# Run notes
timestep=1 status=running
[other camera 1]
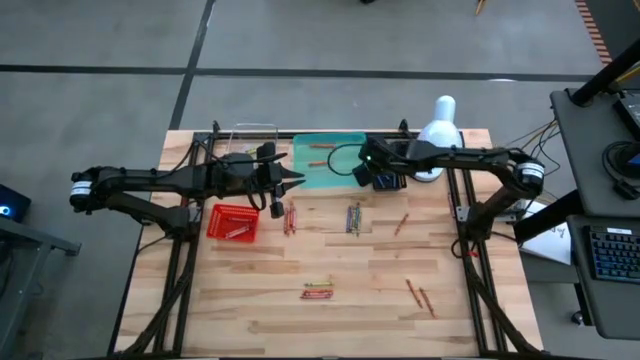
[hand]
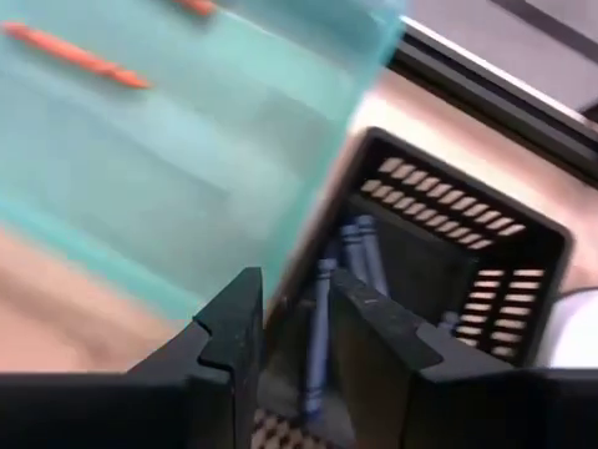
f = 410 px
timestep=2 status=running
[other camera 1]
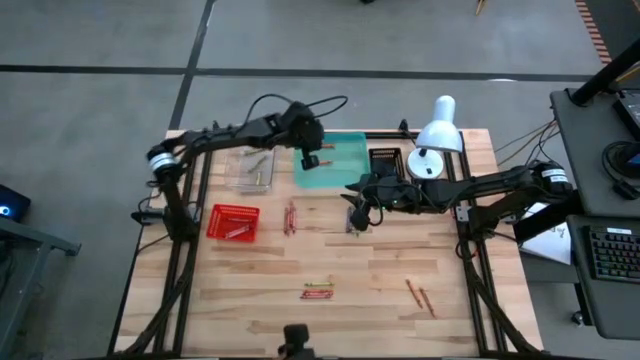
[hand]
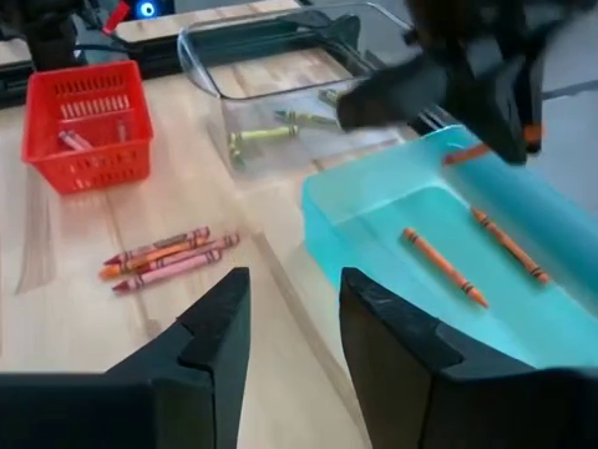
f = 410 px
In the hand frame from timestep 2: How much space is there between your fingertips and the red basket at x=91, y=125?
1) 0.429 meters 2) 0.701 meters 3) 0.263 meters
1) 0.429 meters
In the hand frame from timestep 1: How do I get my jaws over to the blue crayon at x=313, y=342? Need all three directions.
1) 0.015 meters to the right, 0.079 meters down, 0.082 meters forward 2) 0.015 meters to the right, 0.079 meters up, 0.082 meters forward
1) 0.015 meters to the right, 0.079 meters down, 0.082 meters forward
